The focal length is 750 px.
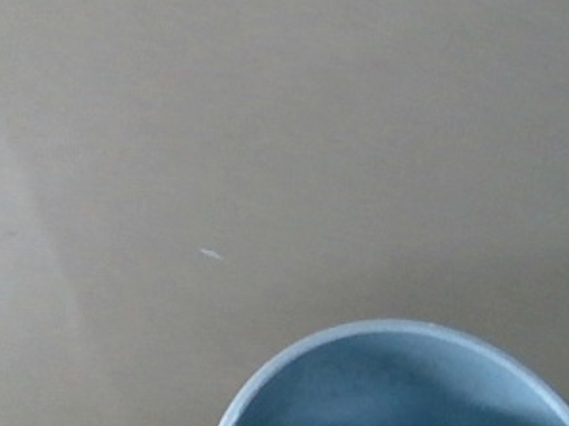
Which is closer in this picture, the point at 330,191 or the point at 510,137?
the point at 510,137

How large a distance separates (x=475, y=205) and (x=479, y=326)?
5.3 centimetres

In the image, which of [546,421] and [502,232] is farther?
[502,232]

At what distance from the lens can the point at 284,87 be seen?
33.9 cm

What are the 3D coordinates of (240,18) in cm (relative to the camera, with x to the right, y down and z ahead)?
(-2.0, -8.9, 34.3)

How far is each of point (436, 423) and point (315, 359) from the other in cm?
3.8

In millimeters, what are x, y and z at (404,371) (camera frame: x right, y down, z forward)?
(28, 37, 172)

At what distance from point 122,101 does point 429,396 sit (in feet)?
0.921

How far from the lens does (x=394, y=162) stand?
31.7cm

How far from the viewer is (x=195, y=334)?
0.425m

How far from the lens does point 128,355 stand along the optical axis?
0.470 meters

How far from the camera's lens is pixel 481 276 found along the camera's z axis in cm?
30.7

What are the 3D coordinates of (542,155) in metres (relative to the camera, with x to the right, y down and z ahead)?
(0.096, -0.021, 0.279)

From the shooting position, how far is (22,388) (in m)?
0.564

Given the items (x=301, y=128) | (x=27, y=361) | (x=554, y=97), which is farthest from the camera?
(x=27, y=361)

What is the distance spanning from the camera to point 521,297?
0.300 m

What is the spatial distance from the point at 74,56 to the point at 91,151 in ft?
0.178

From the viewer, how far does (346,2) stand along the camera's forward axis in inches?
12.16

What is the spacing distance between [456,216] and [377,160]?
0.136ft

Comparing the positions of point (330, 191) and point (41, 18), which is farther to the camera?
point (41, 18)

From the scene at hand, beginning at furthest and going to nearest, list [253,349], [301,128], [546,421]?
[253,349] → [301,128] → [546,421]

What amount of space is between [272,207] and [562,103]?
0.479ft

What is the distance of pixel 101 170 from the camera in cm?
43.4
